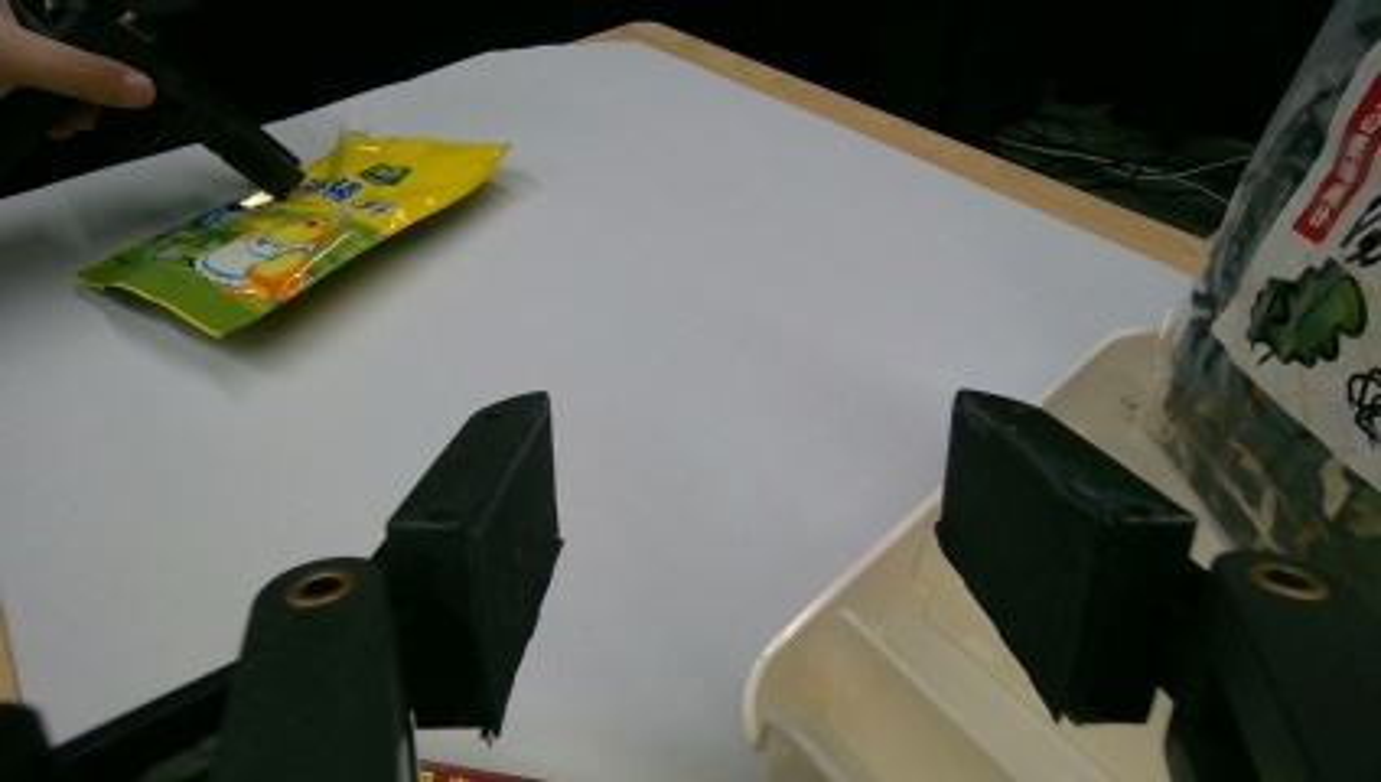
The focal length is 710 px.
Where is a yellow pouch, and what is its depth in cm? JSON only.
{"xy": [232, 262], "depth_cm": 35.7}
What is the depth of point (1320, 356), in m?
0.17
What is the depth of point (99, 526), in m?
0.27
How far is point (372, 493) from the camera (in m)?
0.28
